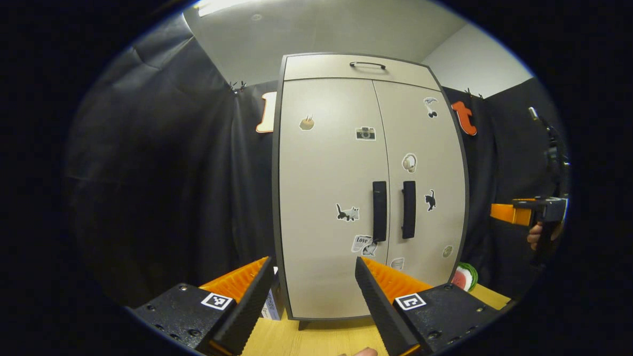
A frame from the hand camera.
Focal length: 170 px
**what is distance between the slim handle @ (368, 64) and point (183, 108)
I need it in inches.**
26.5

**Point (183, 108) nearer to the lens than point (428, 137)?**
No

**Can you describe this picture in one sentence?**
A fisheye view shows a pale two-door cabinet decorated with stickers, with dark sheeting around it and gripper jaws with orange parts in the foreground.

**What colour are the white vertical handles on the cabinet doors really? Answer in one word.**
Black

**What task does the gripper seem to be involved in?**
It seems to be approaching a cabinet, perhaps to open its doors.

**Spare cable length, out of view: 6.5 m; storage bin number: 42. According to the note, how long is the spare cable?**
6.5 m

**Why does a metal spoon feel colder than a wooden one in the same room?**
Metal conducts heat away from your hand faster than wood does.

